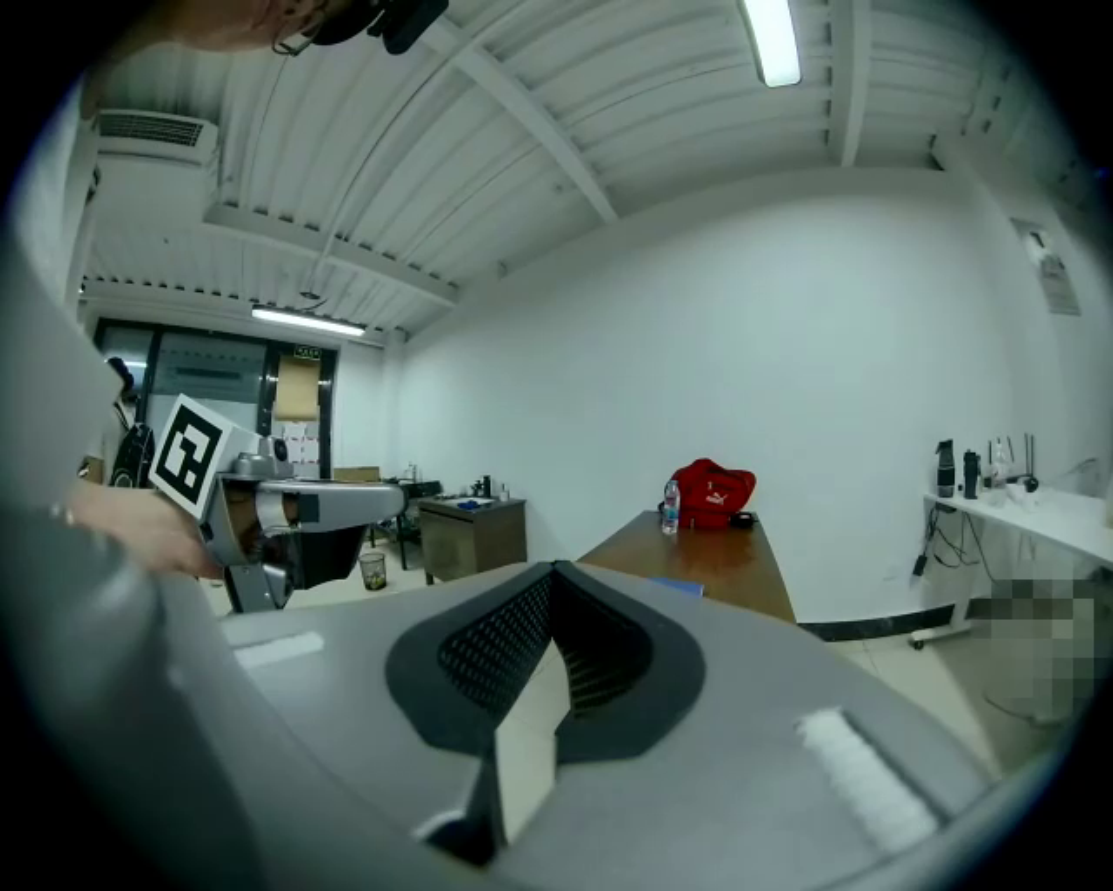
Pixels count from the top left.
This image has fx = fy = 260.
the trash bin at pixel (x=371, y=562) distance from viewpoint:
1.805 metres
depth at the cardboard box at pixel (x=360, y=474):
2.985 metres
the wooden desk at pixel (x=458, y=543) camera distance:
1.671 metres
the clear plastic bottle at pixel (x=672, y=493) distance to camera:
1.025 metres
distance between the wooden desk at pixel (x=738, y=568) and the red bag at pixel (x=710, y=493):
0.480 metres
